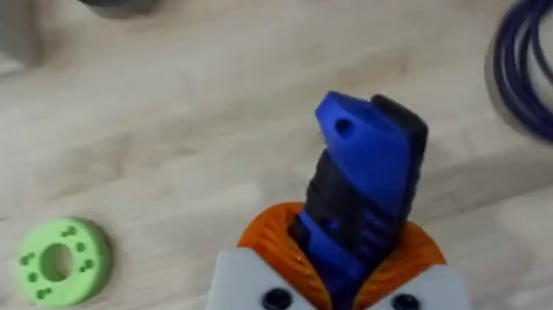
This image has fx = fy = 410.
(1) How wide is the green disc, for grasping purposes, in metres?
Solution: About 0.092m, judging by the image.
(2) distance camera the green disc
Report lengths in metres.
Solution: Approximately 0.398m.
